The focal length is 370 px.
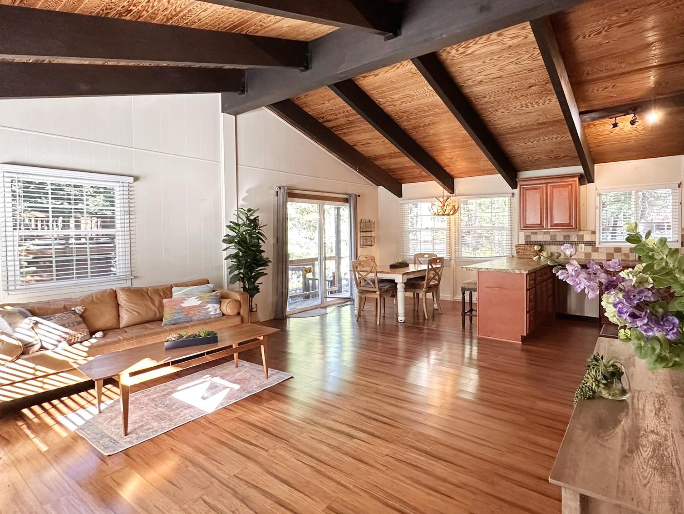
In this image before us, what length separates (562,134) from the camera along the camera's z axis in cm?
465

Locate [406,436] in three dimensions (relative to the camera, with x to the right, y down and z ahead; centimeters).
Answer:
(47, 123, 255)

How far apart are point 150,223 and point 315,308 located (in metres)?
3.14

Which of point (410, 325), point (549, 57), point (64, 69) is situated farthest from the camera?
point (410, 325)

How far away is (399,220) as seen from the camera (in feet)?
26.5

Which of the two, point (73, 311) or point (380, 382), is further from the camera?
point (73, 311)

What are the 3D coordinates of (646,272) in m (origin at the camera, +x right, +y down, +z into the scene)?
(0.58, 0.03, 0.63)

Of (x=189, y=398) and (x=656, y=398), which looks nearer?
(x=656, y=398)

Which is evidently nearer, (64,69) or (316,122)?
(64,69)

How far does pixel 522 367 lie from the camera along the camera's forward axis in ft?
11.8

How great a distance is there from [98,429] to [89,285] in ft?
7.02

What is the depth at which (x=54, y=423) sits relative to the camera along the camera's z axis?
323 centimetres

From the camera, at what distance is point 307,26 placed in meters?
3.36

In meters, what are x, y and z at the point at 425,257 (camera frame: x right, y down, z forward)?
(1.74, 0.00, 7.28)

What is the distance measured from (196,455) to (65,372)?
184cm

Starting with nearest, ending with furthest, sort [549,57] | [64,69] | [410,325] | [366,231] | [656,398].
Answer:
[656,398], [549,57], [64,69], [410,325], [366,231]

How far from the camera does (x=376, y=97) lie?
497 cm

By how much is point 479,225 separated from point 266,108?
4.35 m

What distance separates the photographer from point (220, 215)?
563cm

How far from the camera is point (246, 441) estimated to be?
2679 mm

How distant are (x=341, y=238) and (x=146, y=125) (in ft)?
12.4

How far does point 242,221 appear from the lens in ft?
19.0

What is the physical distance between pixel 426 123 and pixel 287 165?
2474 mm
